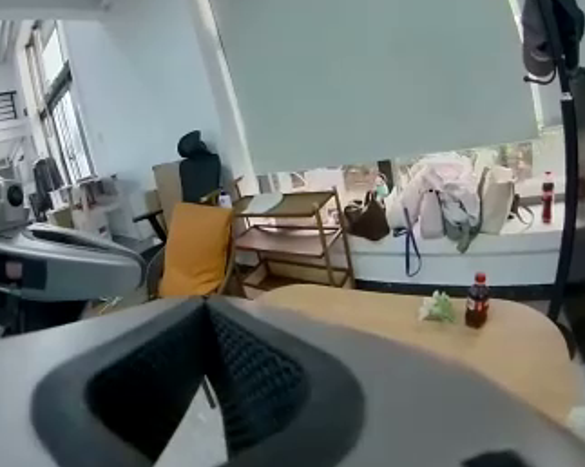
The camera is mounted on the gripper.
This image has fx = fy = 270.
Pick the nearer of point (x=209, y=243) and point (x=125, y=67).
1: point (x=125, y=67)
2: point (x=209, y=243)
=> 2
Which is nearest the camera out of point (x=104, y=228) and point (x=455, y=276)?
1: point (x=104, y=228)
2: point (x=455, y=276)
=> 2
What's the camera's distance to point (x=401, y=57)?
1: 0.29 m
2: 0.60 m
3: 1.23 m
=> 3
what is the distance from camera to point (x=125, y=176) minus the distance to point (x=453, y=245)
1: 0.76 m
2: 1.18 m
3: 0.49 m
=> 2
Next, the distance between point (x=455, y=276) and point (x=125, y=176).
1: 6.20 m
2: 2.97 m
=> 2
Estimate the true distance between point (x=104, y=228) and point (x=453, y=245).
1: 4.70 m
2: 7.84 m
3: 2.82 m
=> 3
